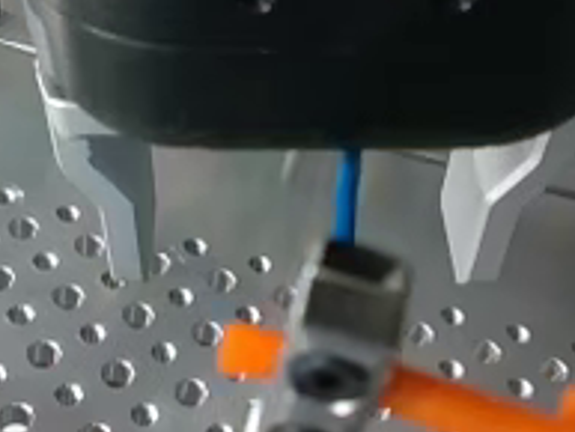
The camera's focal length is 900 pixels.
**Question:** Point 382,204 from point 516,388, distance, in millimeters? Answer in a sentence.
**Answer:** Going straight from point 382,204 to point 516,388 covers 74mm.

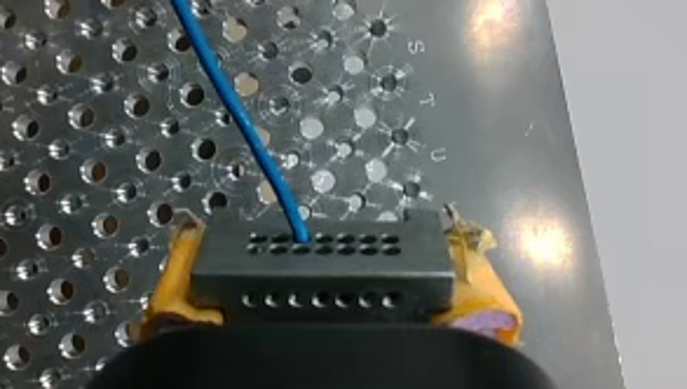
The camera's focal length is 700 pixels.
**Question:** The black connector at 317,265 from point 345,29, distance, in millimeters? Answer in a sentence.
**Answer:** Going straight from the black connector at 317,265 to point 345,29 covers 166mm.

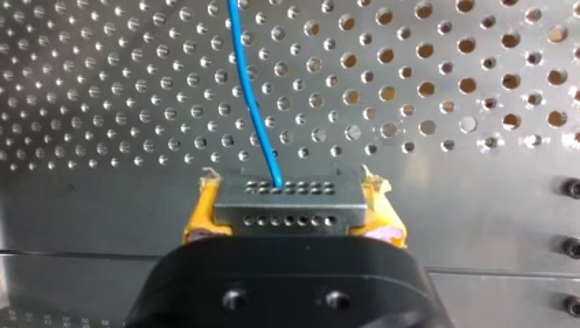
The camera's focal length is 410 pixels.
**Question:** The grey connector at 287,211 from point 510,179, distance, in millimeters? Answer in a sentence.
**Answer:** Going straight from the grey connector at 287,211 to point 510,179 covers 152mm.

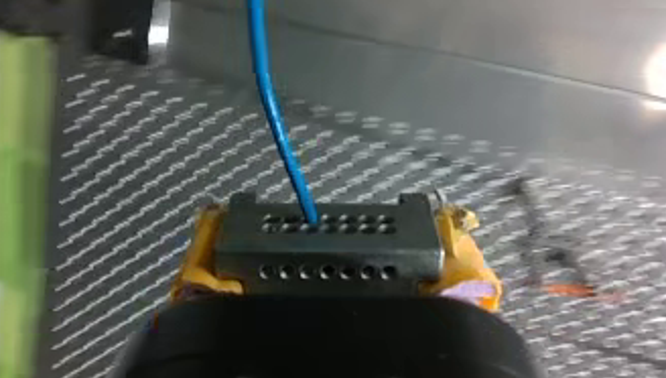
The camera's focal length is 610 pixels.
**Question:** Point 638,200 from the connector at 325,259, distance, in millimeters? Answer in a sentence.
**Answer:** Going straight from point 638,200 to the connector at 325,259 covers 387mm.

